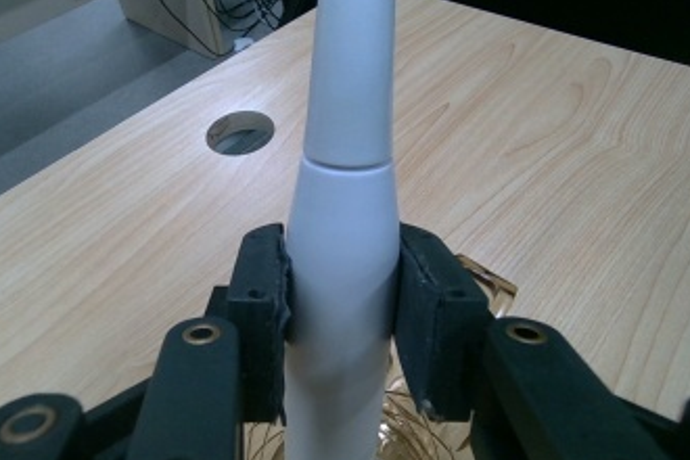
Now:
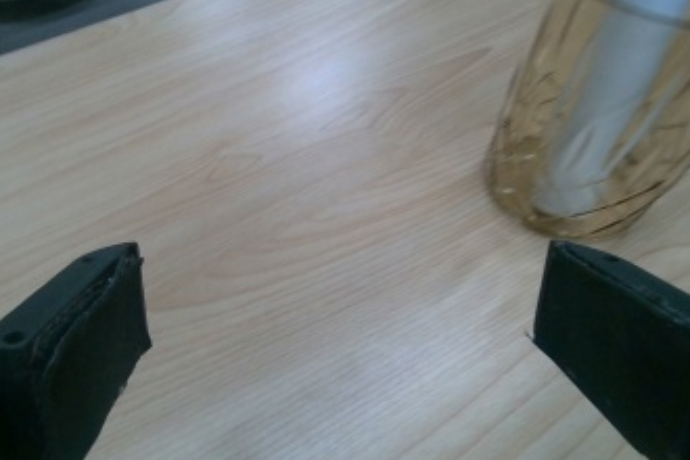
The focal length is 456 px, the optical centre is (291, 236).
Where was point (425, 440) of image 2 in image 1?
out of view
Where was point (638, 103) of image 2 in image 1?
out of view
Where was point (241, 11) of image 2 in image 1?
out of view
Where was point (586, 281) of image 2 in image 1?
on the gripper
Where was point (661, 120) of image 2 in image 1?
out of view
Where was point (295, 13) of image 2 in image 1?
[61, 246]
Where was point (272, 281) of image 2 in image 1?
out of view
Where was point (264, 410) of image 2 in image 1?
out of view
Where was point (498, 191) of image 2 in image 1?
out of view
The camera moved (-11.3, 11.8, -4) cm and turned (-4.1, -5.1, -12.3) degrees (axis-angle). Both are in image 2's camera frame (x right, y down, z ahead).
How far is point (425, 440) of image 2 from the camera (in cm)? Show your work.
Match in image 1: out of view, so can't triangulate
Depth ≈ 15.7 cm
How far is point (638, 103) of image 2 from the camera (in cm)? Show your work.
Match in image 1: out of view, so can't triangulate
Depth ≈ 15.2 cm
